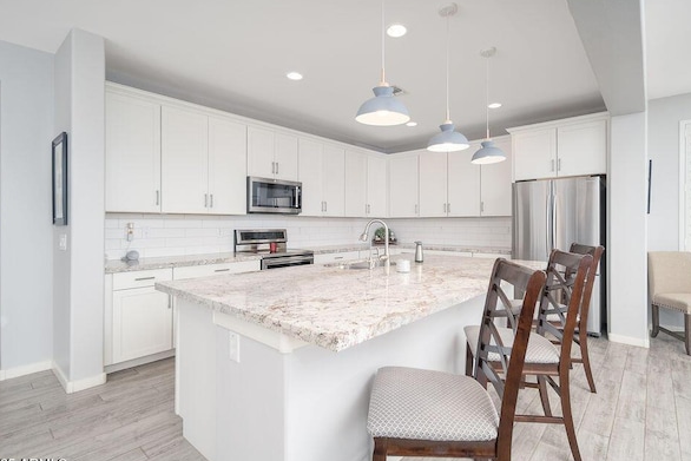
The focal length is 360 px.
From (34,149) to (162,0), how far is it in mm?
1630

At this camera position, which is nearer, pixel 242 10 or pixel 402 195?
pixel 242 10

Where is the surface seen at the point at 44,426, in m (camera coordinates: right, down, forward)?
(-1.74, 1.13, 2.12)

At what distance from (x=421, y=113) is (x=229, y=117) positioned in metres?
2.21

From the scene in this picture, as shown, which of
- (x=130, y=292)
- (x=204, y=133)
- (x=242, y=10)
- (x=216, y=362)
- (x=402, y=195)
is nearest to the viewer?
(x=216, y=362)

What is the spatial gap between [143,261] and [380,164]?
3692 mm

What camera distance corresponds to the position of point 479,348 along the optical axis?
1.58 m

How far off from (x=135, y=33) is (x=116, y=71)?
878mm

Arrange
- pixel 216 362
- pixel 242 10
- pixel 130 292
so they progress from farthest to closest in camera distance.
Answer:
1. pixel 130 292
2. pixel 242 10
3. pixel 216 362

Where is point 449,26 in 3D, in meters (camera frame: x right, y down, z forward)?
(0.70, -1.37, 2.40)

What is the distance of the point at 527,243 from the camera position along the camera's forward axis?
3.93 metres

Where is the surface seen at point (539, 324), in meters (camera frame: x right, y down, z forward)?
(1.17, 0.57, 2.12)

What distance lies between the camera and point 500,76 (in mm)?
3207

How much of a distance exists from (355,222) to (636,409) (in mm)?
4268

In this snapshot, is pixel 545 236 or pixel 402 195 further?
pixel 402 195

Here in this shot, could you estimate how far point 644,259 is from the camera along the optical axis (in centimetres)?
333

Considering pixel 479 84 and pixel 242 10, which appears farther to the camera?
pixel 479 84

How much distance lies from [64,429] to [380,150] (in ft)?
18.0

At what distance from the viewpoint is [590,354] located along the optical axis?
3.16m

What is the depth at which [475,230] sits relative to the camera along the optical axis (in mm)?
5254

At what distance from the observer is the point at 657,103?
3843mm

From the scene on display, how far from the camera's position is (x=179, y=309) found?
75.2 inches

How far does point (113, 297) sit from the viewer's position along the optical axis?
284 cm
